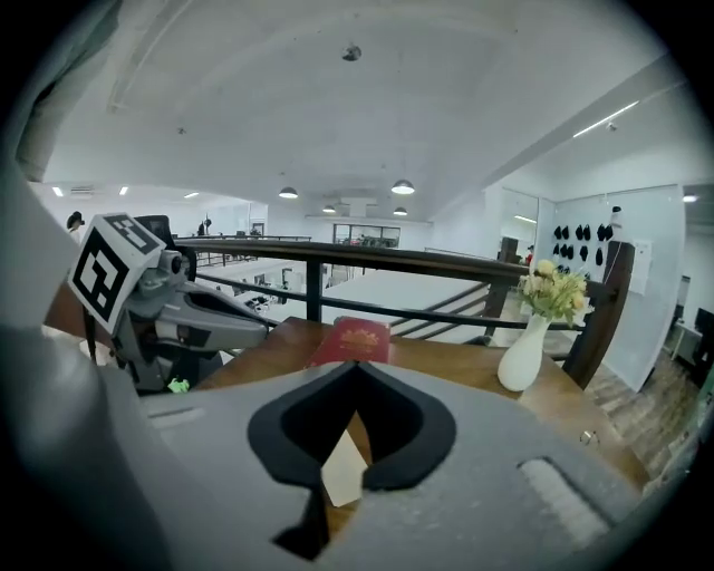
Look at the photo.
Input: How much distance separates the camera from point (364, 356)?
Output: 37.7 cm.
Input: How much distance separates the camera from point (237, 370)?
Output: 33.0 cm.
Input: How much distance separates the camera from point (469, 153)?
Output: 211.5 cm.
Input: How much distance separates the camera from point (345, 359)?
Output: 36.2 cm.
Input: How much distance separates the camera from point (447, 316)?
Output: 58.7 cm.
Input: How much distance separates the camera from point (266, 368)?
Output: 35.9 cm.
